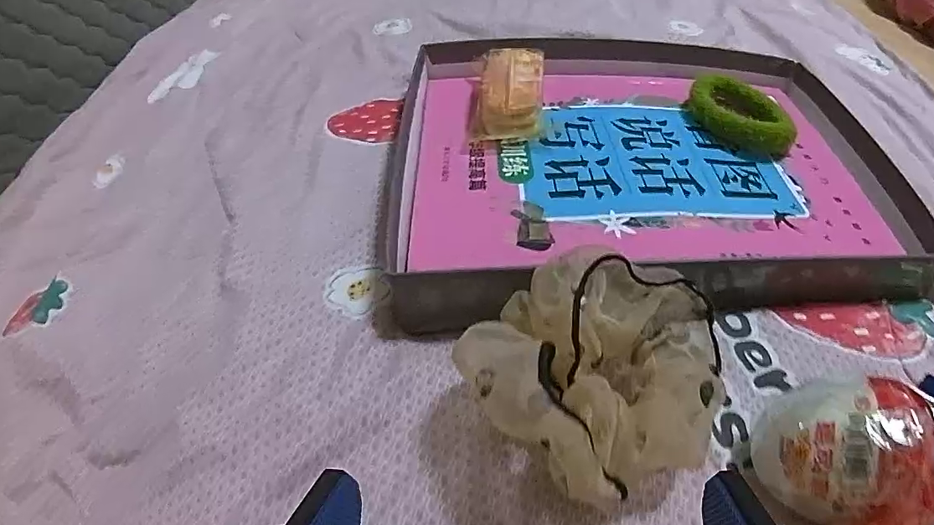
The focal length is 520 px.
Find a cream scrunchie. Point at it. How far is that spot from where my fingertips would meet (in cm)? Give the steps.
Where the fingertips would meet: pixel (535, 472), depth ≈ 13.1 cm
Cream scrunchie: pixel (603, 368), depth ≈ 17.0 cm
Ahead = object depth - fingertip depth = 17.0 - 13.1 = 3.9 cm
Right of the fingertips ≈ 2.2 cm
Down from the fingertips ≈ -2.5 cm
Distance = √(ahead² + right² + down²) = √(3.9² + 2.2² + (-2.5)²) = 5.1 cm
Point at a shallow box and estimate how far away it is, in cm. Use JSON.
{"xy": [864, 139], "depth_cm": 29.0}
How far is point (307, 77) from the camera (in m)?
0.345
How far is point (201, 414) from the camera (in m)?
0.178
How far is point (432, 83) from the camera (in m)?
0.336
